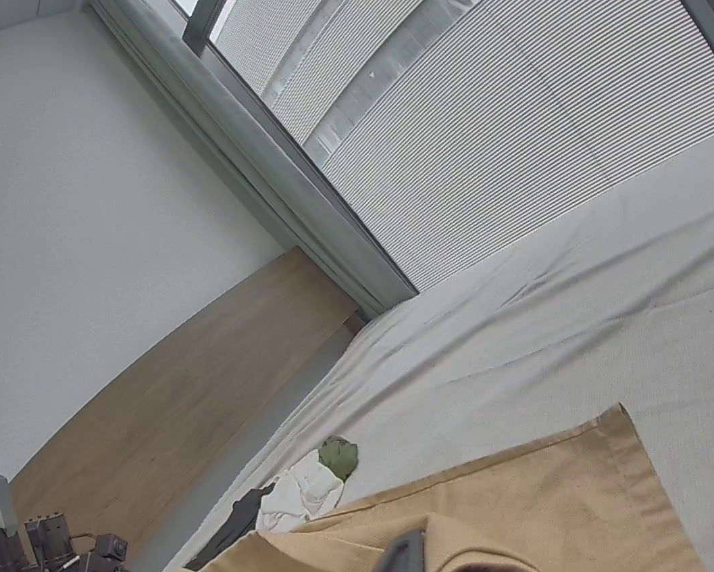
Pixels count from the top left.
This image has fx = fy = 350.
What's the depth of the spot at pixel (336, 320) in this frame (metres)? Its depth is about 1.47 m.
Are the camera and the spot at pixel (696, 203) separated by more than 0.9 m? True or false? False.
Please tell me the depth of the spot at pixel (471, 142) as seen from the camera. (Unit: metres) About 1.08 m.
